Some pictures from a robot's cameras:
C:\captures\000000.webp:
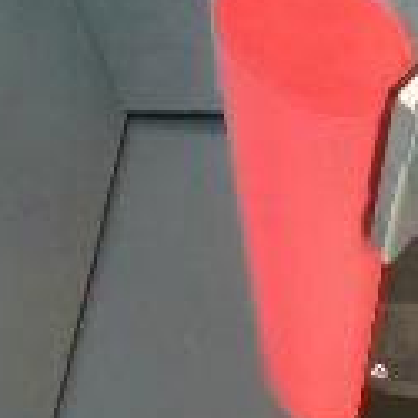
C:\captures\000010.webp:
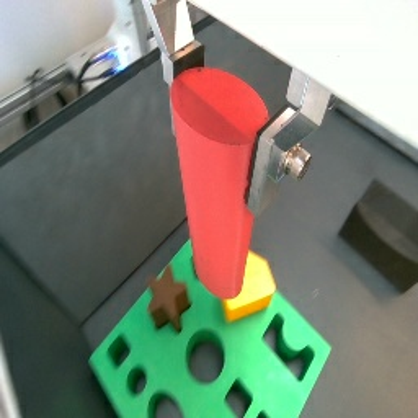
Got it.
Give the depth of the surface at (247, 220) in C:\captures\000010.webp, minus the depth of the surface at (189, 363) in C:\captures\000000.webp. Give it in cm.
-22.3
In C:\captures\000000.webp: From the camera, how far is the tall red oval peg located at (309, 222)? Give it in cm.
14.2
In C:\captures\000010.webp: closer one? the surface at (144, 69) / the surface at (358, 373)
surface at (358, 373)
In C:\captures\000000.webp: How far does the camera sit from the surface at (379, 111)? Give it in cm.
11.9
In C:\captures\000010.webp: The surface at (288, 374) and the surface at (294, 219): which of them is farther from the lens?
surface at (294, 219)
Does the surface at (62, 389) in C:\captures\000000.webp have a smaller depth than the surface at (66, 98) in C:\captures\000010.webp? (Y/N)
Y.
